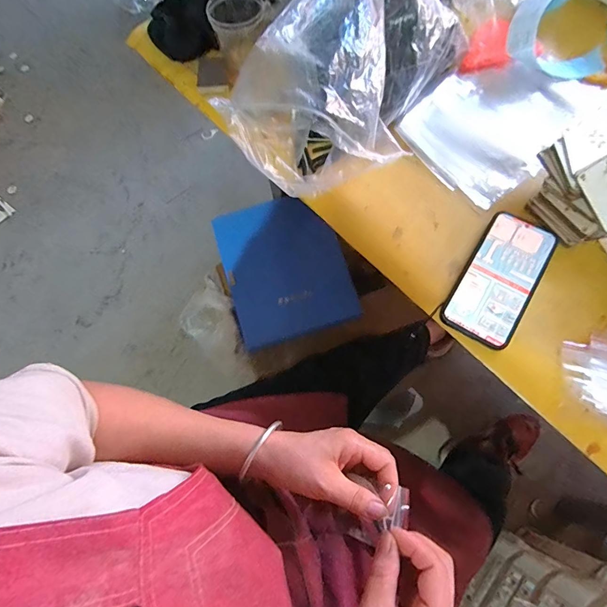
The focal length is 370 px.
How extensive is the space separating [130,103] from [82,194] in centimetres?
48.4

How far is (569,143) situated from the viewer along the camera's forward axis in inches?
16.83

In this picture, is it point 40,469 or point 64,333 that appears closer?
point 40,469

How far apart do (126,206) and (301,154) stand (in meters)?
1.092

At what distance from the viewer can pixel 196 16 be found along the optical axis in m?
0.549

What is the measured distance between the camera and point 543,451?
1.024 metres

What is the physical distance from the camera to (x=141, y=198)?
4.531ft

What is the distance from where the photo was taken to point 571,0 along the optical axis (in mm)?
593

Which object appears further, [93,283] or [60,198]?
[60,198]

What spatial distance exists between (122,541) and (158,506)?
0.031 m

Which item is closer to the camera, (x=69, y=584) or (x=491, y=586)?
(x=69, y=584)

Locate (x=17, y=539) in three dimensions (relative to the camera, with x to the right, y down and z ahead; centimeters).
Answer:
(-13.8, 11.4, 18.2)

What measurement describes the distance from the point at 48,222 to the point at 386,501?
146.7 cm

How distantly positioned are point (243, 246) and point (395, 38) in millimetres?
492

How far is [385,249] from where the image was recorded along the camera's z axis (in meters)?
0.451

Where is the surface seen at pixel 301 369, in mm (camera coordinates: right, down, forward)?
(-3, 125, 707)

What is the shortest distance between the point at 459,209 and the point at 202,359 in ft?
2.928

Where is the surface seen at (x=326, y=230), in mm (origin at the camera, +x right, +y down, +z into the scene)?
(50, -155, 789)

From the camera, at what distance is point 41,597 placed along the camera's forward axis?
17.6 centimetres

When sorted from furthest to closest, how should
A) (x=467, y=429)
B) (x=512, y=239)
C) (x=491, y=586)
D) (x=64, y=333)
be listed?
(x=64, y=333) > (x=467, y=429) > (x=491, y=586) > (x=512, y=239)

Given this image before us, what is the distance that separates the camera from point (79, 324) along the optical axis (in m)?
1.210

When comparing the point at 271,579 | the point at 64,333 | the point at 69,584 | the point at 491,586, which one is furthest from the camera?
the point at 64,333

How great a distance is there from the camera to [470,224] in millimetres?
458
